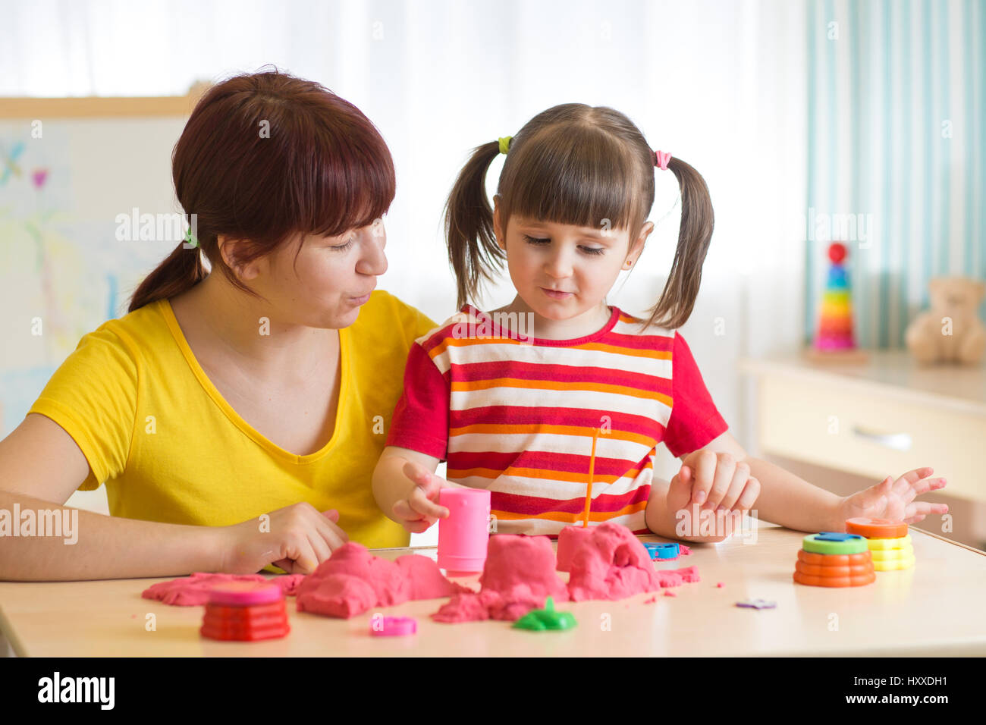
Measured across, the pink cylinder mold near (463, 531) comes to 4cm.
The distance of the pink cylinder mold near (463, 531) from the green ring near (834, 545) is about 30cm.
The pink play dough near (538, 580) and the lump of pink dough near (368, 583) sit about 13cm from each other.
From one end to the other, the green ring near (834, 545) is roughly 5cm.
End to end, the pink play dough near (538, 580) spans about 21cm.
